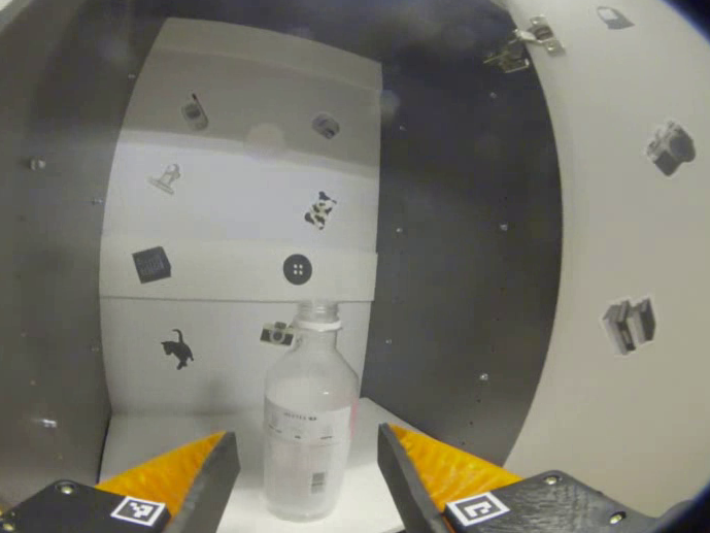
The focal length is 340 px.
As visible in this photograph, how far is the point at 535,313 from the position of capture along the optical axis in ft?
0.849

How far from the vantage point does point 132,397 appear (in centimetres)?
30.7

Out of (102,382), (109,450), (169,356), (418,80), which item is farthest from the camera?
(418,80)

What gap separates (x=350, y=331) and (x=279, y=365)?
27.8 cm

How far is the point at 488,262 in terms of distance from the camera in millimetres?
311

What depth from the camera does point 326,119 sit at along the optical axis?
42.7cm

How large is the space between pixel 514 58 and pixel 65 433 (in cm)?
53.7

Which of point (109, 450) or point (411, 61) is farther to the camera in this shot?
point (411, 61)

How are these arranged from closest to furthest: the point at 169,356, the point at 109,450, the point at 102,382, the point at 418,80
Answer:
the point at 109,450, the point at 102,382, the point at 169,356, the point at 418,80

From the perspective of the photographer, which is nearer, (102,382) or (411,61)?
(102,382)

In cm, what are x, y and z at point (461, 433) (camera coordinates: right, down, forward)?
(12.5, 20.8, 31.0)

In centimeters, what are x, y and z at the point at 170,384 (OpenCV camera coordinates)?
(-22.3, 16.8, 33.5)

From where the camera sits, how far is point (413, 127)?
41.0 centimetres

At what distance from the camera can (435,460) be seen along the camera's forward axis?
111mm

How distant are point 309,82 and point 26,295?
0.458m

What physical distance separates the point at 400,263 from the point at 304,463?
30.8 cm

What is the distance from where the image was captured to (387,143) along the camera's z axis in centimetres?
46.0

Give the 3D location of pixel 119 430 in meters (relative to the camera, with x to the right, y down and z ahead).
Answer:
(-0.255, 0.213, 0.253)

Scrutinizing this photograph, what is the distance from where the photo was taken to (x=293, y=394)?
0.589 feet

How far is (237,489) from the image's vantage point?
22.1 cm

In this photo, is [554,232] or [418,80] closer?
[554,232]

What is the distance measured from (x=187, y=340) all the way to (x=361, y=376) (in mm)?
270

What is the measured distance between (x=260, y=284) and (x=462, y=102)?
1.156 feet
